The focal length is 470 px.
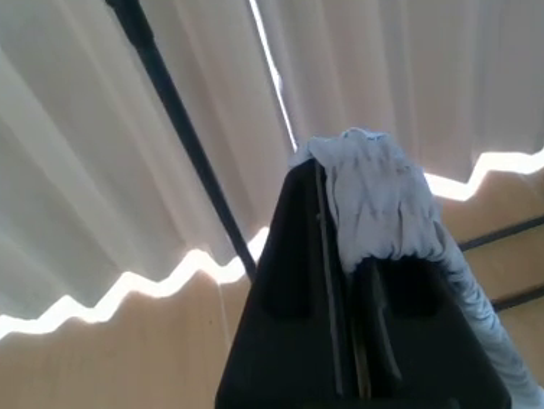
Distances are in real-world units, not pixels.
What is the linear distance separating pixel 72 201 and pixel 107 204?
69 millimetres

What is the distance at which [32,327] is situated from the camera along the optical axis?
4.195 ft

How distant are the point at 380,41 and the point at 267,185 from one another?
0.395m

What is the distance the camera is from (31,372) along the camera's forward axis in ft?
3.981

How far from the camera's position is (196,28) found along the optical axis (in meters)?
0.795

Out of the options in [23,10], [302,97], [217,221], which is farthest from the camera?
[217,221]

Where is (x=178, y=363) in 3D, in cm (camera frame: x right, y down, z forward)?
(-22.1, 37.2, 112.9)

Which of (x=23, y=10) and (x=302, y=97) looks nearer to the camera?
(x=23, y=10)

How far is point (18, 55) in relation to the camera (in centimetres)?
77.3

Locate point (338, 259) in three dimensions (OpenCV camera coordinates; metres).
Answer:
(0.014, 0.011, 0.098)

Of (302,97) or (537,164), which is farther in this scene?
(537,164)

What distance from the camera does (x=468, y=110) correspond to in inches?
40.08

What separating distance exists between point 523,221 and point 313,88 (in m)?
0.610

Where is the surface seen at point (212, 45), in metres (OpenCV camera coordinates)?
(-0.103, -0.277, 0.820)

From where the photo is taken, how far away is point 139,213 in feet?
3.548

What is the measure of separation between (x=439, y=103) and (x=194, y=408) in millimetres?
851

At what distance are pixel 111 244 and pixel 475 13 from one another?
3.052 feet

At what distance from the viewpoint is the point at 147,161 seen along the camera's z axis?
0.984 m

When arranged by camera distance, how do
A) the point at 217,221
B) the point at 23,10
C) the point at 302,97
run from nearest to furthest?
the point at 23,10 → the point at 302,97 → the point at 217,221

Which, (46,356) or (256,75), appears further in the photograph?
(46,356)

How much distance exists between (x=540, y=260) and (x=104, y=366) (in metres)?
1.048

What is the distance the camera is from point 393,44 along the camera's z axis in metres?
0.874

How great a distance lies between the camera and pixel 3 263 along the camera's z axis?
1.106m
